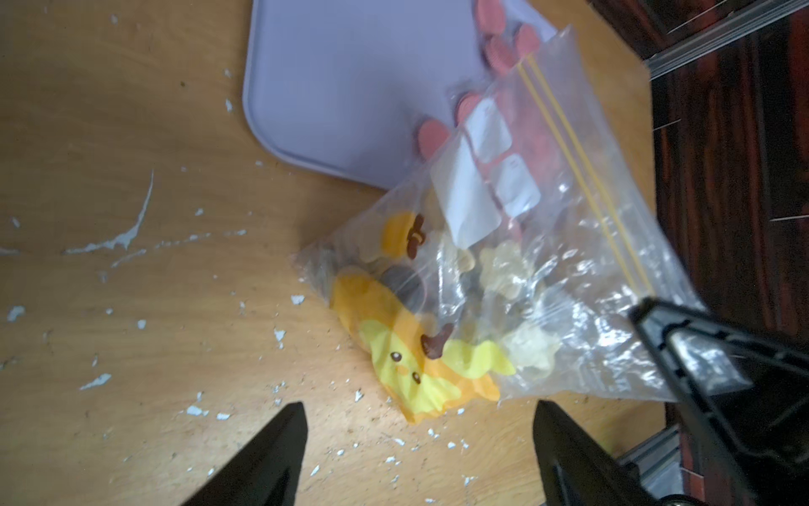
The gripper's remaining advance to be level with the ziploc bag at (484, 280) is 6.0 centimeters.
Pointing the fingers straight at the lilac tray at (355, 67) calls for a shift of 5.0 centimeters to the left and 11.3 centimeters up.
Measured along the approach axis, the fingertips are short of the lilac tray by 21.9 centimeters.
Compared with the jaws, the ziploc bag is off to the right.
